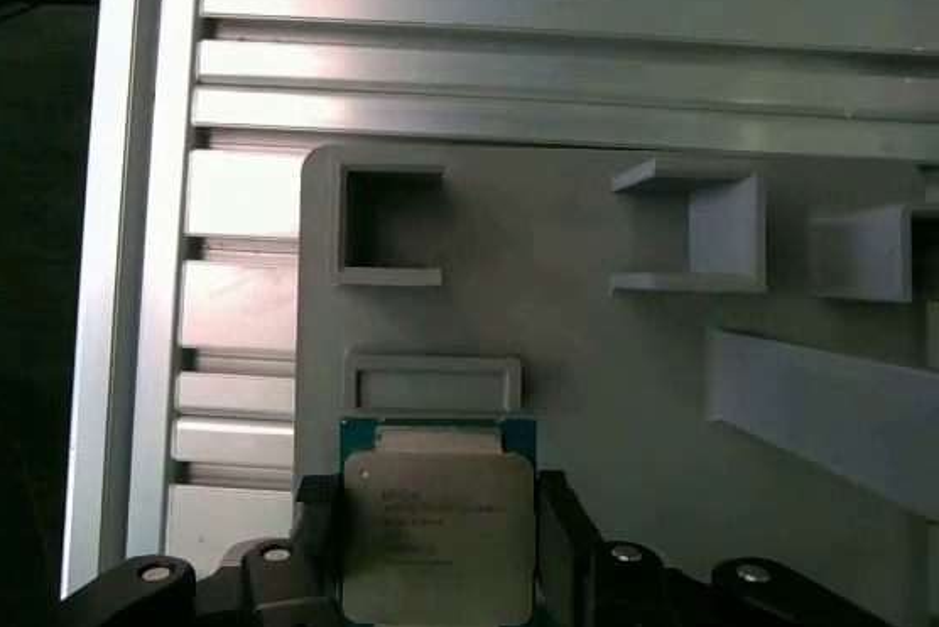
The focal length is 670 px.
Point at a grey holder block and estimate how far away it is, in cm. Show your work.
Pixel: (873, 256)
Endpoints: (873, 208), (873, 299)
Span in the image = 299 - 208 = 91 px
Real span ≈ 2.8 cm
Depth = focal length × real span / span in the image = 670 × 2.8 / 91 = 20.6 cm
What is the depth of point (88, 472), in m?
0.24
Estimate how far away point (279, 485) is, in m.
0.24
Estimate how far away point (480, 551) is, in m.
0.15
